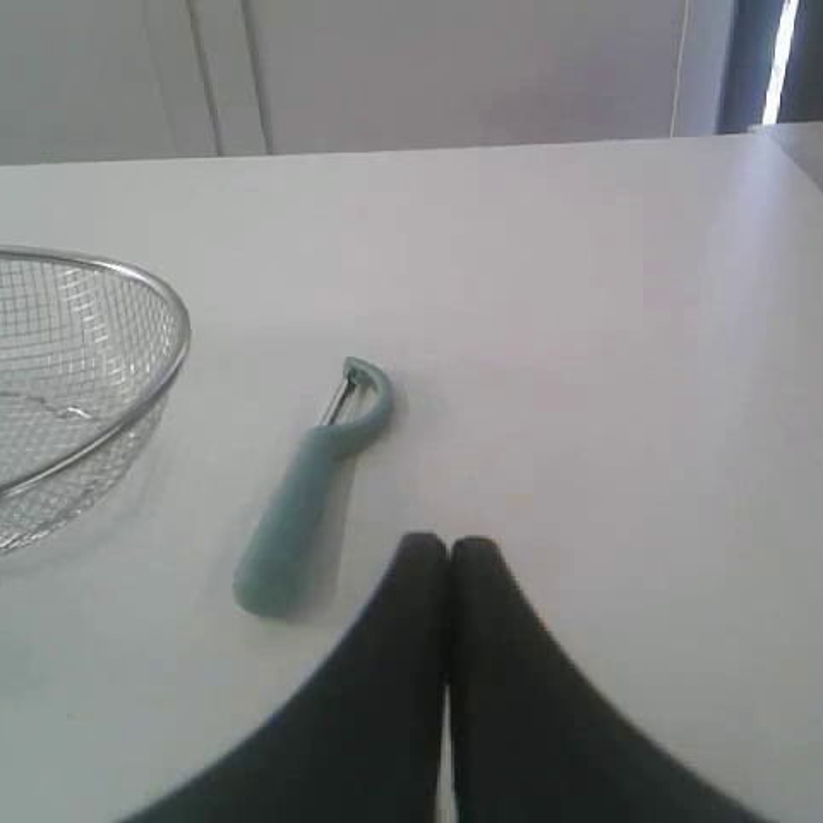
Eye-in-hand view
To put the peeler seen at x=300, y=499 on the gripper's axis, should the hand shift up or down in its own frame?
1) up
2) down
2

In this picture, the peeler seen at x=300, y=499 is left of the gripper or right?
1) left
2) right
1

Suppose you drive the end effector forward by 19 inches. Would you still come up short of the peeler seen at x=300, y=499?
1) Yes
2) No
2

